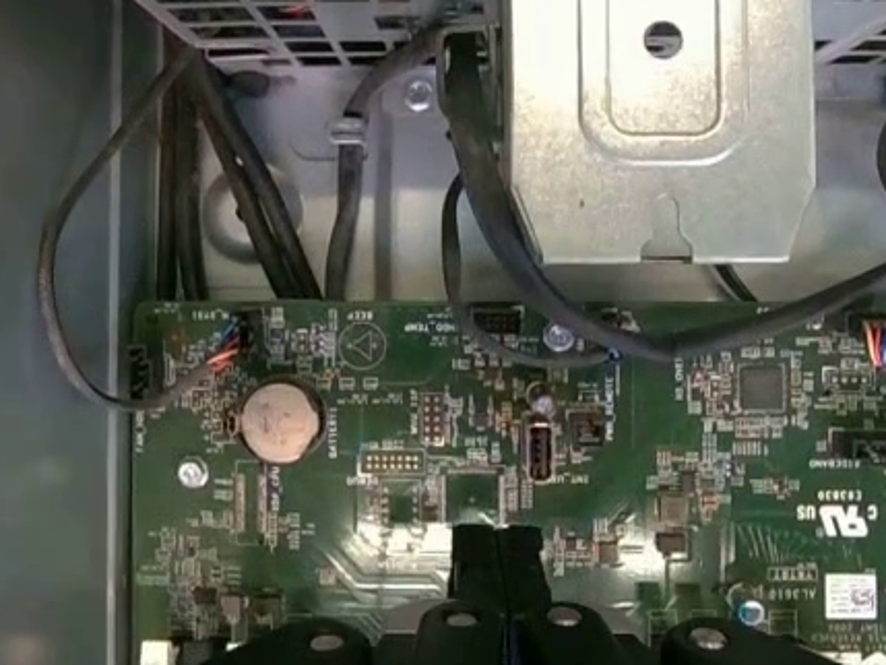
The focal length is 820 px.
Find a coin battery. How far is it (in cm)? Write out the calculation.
Position in the image: (281, 416)
Edges: (238, 422), (323, 422)
Apparent size = 323 - 238 = 85 px
Actual size ≈ 2.2 cm
Depth = focal length · actual size / apparent size = 820 · 2.2 / 85 = 21.2 cm
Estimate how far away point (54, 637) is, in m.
0.178
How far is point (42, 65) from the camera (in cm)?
17.4
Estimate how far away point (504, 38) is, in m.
0.138
